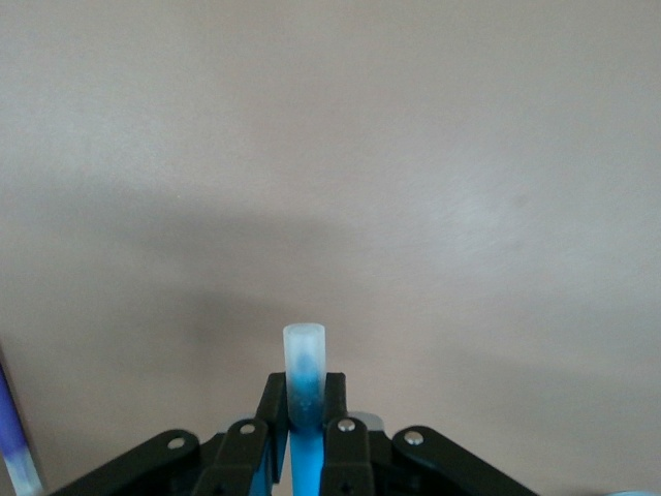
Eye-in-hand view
What is the distance between the camera and the spot at x=272, y=442?
A) 3 cm
B) 7 cm
C) 5 cm
D) 12 cm
D) 12 cm
What is the distance between the camera and the blue marker at x=305, y=397?
A) 34 cm
B) 22 cm
C) 15 cm
C) 15 cm
What is the distance between the camera and the spot at x=223, y=373?
A) 16 cm
B) 31 cm
C) 9 cm
B) 31 cm
What is the distance between the camera and the spot at x=569, y=128?
A) 18 cm
B) 29 cm
C) 47 cm
D) 76 cm
B) 29 cm
